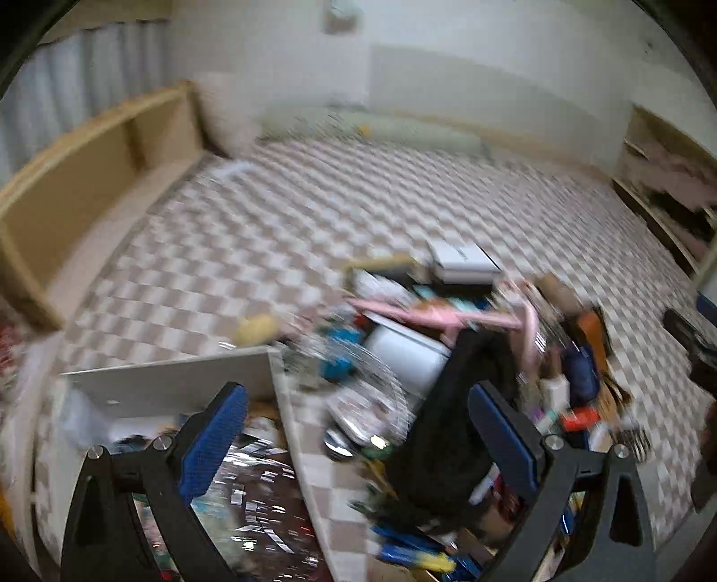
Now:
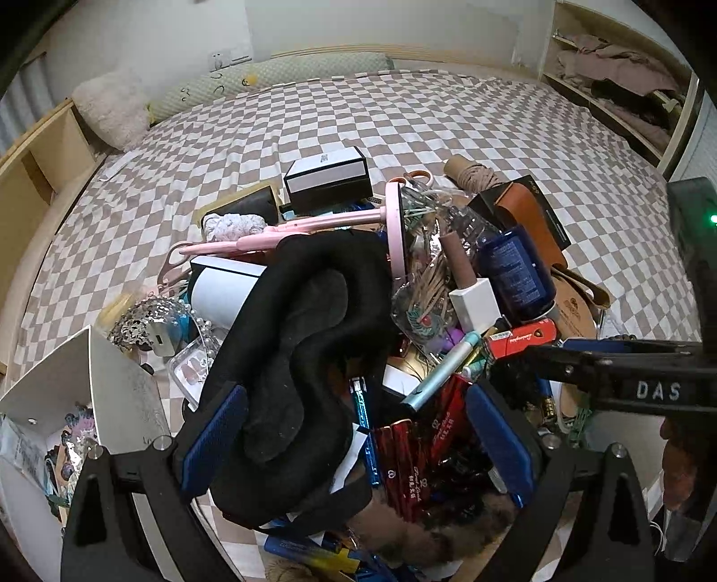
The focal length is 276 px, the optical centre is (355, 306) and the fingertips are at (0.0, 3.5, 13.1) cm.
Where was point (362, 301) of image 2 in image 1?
[504, 384]
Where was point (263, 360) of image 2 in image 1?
[450, 414]
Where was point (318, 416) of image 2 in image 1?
[482, 452]
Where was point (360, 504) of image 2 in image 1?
[484, 511]
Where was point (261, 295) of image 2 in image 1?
[453, 370]
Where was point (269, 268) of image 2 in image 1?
[453, 349]
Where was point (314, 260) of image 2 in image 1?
[480, 351]
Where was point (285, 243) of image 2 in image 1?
[463, 333]
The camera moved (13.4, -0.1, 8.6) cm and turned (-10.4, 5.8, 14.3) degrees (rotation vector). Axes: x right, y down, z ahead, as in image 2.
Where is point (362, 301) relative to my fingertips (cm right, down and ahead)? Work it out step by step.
In image 1: (504, 384)
Lens distortion: too large to triangulate
Estimated depth ~ 18.4 cm
Right of the camera = (x - centre x) * depth / focal length = (362 - 355) * 18.4 / 276 = 0.5 cm
Down from the camera = (y - centre y) * depth / focal length = (301 - 306) * 18.4 / 276 = -0.3 cm
From the fingertips = (right, down, depth) - fingertips = (0.5, -0.3, 18.4) - (0.0, 3.5, 13.1) = (0.5, -3.8, 5.3) cm
If I closed now, would that point be between the fingertips? no
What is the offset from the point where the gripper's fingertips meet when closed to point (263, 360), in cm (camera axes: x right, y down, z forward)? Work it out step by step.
In image 1: (450, 414)
Lens distortion: too large to triangulate
Estimated depth ~ 15.7 cm
Right of the camera ~ -5.6 cm
Down from the camera ~ 3.2 cm
From the fingertips = (right, down, depth) - fingertips = (-5.6, 3.2, 15.7) - (0.0, 3.5, 13.1) = (-5.6, -0.3, 2.6) cm
If I closed now, would that point be between the fingertips? no
